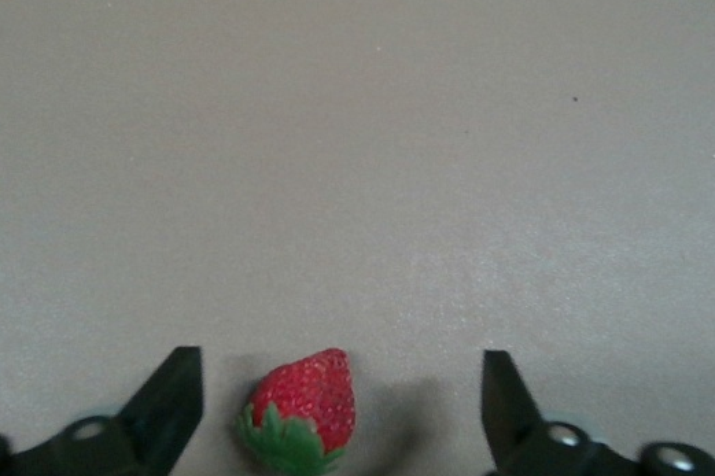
Q: How far should the hand move laterally to line up with the small red strawberry seen at <297, 419>?
A: Left: 0.4 in
